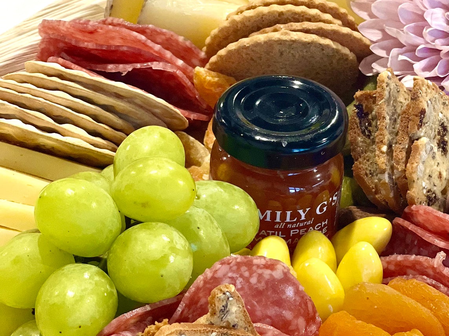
Query: Please tell me the depth of the jar of jam located at (283,152) as seen from the camera.
[A] 56.9 cm [B] 39.5 cm
Result: B
Query: How far back from the lens is the seeded crisp bread located at (290,60)?
[A] 29.5 cm [B] 19.1 cm [C] 45.4 cm
Result: C
Query: Could you estimate how far pixel (95,109) is from the camera?
[A] 42.3 cm [B] 28.1 cm
Result: A
Query: Compute the depth of the multigrain cracker located at (114,92) in camera coordinates.
[A] 91.5 cm [B] 20.2 cm [C] 43.0 cm [D] 9.5 cm
Result: C
Query: depth from camera for the slice of salami located at (106,43)
[A] 45.4 cm [B] 23.7 cm
Result: A
Query: What's the distance from my viewpoint to pixel (92,40)?
[A] 45.4 cm [B] 24.8 cm
Result: A
